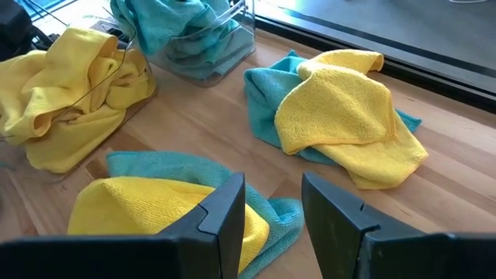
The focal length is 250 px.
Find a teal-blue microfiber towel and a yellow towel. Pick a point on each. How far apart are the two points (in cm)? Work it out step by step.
Teal-blue microfiber towel: at (166, 165), depth: about 32.1 cm
Yellow towel: at (338, 117), depth: about 29.9 cm
Offset across the image: about 22.1 cm
Depth offset = 32.1 - 29.9 = 2.2 cm
Total distance = sqrt(offset across the image^2 + depth offset^2) = sqrt(22.1^2 + 2.2^2) = 22.2 cm
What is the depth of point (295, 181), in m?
0.312
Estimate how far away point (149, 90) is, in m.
0.431
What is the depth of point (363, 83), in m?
0.299
